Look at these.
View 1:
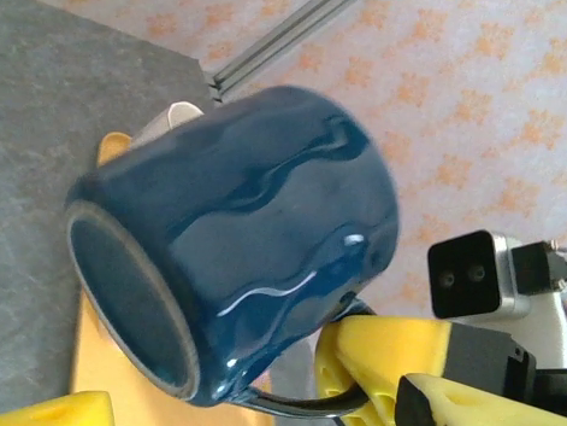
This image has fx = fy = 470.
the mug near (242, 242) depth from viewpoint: 0.122 m
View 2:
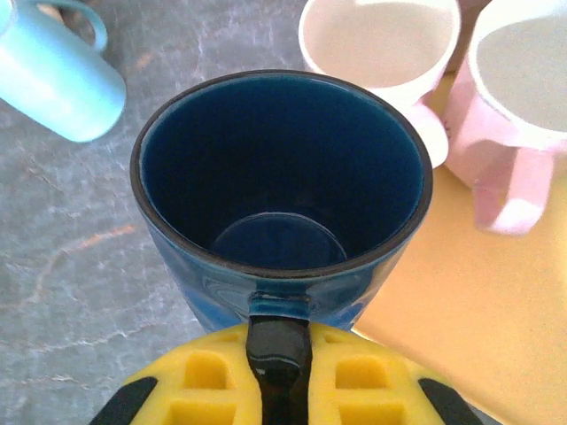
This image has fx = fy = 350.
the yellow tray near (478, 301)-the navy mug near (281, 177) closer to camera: the navy mug
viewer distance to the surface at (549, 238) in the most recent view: 0.228 m
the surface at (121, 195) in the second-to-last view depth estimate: 0.119 m
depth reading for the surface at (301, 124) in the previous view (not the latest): 0.150 m
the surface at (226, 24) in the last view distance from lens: 0.331 m
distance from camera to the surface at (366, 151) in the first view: 0.154 m
